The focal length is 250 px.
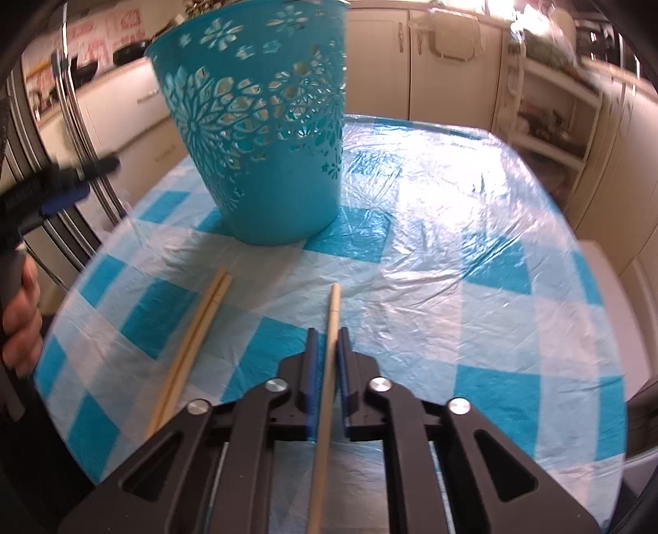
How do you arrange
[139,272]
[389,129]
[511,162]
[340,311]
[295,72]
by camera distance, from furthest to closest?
[389,129], [511,162], [139,272], [340,311], [295,72]

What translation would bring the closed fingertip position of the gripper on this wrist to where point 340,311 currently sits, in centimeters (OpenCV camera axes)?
(0.5, -1.6, 1.3)

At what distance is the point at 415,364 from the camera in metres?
0.117

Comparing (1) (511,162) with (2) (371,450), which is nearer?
(2) (371,450)

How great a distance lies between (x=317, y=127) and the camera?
12.4 centimetres

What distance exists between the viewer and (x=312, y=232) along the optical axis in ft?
0.598

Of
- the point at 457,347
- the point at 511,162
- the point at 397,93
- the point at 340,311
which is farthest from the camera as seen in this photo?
the point at 397,93

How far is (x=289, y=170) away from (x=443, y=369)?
0.448ft

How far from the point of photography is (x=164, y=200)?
251mm

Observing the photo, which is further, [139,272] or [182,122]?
[139,272]

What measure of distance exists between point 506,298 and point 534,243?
2.89 inches

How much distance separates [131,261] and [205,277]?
0.103 meters

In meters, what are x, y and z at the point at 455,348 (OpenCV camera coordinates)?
(0.067, 0.039, 0.118)

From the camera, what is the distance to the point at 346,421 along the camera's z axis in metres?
0.068

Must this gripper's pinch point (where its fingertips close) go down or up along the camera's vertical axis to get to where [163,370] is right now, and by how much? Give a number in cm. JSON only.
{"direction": "down", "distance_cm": 2.2}

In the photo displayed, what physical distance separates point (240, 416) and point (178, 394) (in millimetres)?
78

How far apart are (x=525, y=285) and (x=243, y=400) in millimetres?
178

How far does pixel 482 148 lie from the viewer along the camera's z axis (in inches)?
10.31

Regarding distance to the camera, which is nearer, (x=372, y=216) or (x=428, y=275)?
(x=428, y=275)

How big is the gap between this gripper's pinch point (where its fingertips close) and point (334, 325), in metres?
0.010

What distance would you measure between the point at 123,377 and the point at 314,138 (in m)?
0.196

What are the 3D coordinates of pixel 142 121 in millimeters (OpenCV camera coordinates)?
(-854, -700, 752)

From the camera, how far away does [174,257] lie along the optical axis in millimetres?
185

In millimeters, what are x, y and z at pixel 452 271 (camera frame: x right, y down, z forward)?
(81, -2, 151)

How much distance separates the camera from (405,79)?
76.6cm

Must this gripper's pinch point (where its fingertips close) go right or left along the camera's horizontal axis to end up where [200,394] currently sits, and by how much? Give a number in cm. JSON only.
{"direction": "left", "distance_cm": 7.1}

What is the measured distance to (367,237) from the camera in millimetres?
178
